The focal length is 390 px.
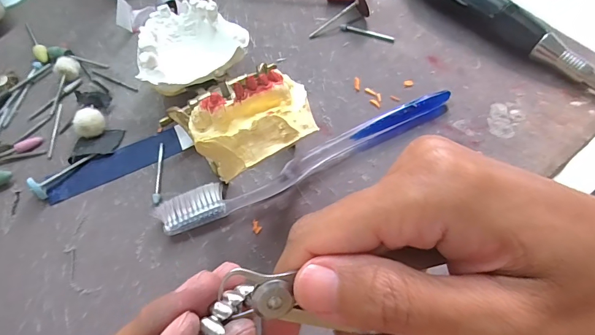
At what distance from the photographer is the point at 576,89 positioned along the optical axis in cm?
25.2

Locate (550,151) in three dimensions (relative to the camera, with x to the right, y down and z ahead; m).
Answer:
(0.150, -0.010, 0.230)

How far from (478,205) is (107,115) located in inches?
9.67

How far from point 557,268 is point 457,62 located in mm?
201

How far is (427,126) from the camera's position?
245 mm

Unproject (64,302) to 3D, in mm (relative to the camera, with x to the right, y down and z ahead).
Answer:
(-122, 71, 203)

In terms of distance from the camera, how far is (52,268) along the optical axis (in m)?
0.214

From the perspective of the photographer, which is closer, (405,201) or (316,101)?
(405,201)

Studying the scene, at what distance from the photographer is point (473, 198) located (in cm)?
10.5

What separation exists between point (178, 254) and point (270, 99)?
0.104 m

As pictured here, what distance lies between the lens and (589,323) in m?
0.101

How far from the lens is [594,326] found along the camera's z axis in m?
0.101

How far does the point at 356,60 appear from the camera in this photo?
0.278 meters

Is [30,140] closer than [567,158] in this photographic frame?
No

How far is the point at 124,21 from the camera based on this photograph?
0.970 ft

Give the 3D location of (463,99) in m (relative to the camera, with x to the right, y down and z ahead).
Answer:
(0.109, -0.045, 0.254)

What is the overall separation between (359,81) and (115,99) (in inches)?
6.69

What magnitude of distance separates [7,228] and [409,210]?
236mm

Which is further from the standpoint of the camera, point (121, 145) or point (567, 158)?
point (121, 145)

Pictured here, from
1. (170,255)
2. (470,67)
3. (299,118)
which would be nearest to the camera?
(299,118)

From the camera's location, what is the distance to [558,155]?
8.92 inches

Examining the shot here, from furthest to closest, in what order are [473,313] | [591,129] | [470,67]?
[470,67]
[591,129]
[473,313]

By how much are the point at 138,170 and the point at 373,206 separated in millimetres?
177
